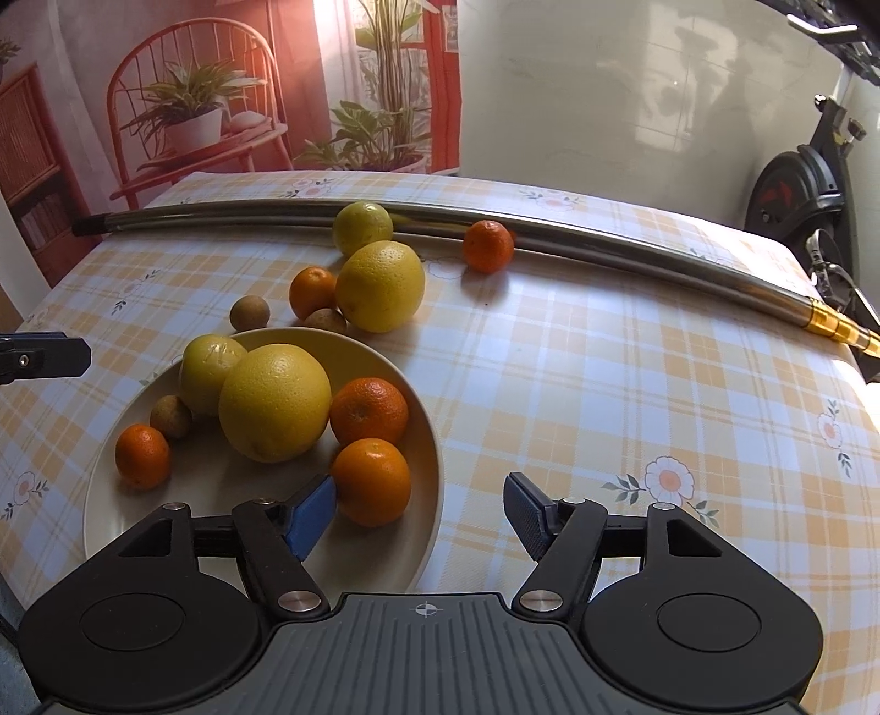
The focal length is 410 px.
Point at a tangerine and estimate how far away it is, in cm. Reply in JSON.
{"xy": [488, 246], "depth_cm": 28.4}
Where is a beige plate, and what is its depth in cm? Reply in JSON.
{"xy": [424, 440], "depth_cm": 18.8}
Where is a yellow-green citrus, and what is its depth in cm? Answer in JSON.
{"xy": [212, 374], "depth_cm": 20.0}
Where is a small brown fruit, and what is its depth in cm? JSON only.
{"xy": [171, 417], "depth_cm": 20.3}
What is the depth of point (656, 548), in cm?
6.8
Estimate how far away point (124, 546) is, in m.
0.063
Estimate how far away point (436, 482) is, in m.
0.172
